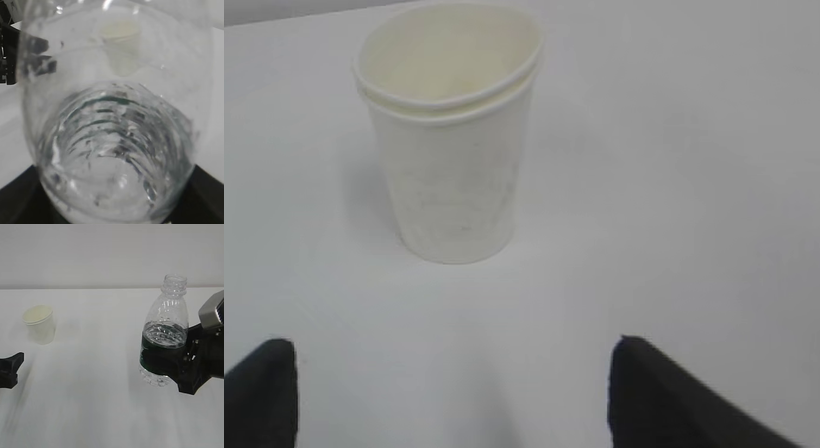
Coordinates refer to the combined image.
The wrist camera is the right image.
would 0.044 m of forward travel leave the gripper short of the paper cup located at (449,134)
yes
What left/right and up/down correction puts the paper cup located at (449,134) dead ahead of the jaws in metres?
0.001 left, 0.032 up
